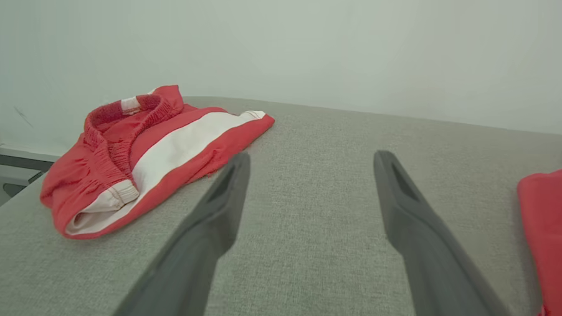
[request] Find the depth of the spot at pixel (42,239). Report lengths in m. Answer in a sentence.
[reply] In this image, the depth of the spot at pixel (42,239) is roughly 0.248 meters.
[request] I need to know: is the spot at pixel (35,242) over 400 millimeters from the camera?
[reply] no
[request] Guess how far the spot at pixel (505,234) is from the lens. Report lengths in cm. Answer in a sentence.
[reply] Seen from the camera, the spot at pixel (505,234) lies at a depth of 23.6 centimeters.
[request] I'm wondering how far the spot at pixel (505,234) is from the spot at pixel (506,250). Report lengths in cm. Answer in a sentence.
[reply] In the real scene, the spot at pixel (506,250) and the spot at pixel (505,234) are separated by 1.8 centimeters, point to point.
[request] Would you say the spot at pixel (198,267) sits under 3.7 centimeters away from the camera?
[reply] no
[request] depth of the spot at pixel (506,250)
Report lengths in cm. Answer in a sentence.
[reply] From the viewpoint of this photo, the spot at pixel (506,250) is 22.3 centimeters away.
